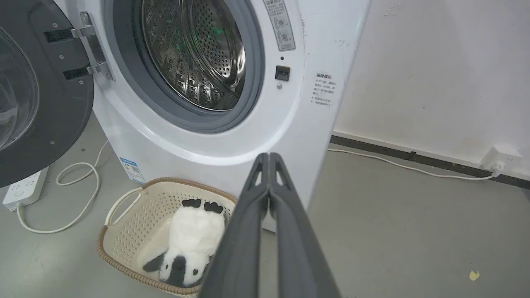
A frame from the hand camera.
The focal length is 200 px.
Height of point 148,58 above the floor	17.5 inches
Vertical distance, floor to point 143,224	2.4 inches
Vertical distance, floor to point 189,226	5.1 inches
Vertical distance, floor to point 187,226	5.1 inches
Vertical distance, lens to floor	23.6 inches
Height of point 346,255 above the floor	0.0 inches
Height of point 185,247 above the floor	4.5 inches
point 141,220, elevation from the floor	3.0 inches
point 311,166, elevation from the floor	12.8 inches
